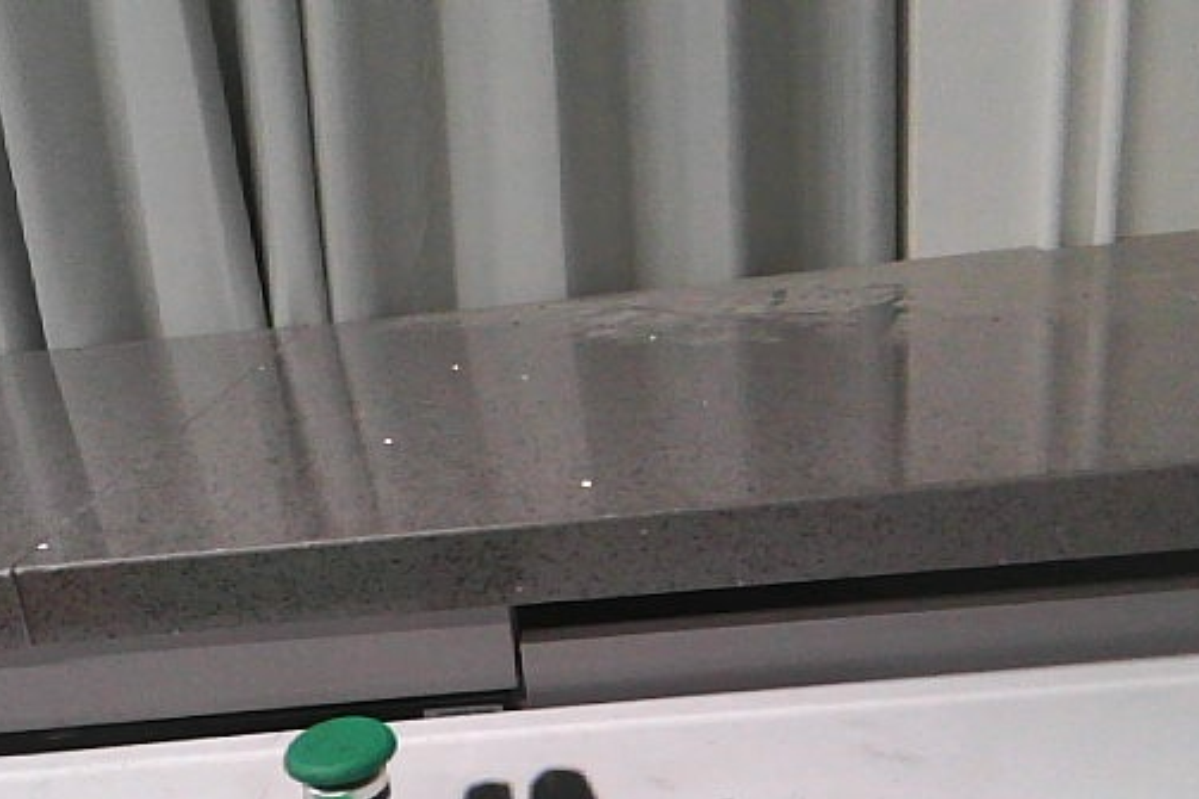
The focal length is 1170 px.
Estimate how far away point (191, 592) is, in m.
0.540
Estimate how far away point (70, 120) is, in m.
1.102
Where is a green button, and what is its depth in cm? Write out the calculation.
Pixel: (339, 752)
Opposite edges: (287, 752), (392, 752)
Size in pixels = 392 - 287 = 105 px
True size ≈ 3.6 cm
Depth = focal length * true size / size in pixels = 1170 * 3.6 / 105 = 40.1 cm
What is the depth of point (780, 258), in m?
1.122
